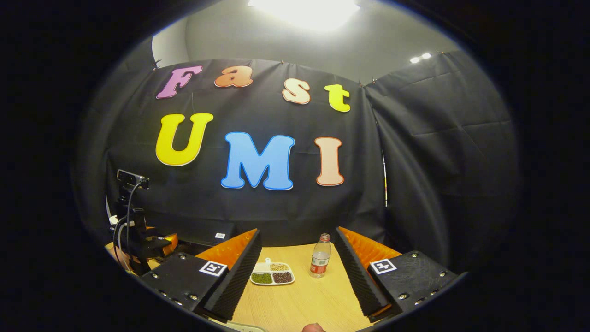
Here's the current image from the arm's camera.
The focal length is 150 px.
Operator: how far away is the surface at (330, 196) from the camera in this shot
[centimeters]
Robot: about 78.7 centimeters
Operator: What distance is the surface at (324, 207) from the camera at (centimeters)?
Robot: about 76.9 centimeters
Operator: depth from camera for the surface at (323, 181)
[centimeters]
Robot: about 78.4 centimeters
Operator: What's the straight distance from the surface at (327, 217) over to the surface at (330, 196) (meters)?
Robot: about 0.137 meters
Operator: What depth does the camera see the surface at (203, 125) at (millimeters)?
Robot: about 601 millimeters
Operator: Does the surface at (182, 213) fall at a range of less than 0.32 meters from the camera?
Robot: no
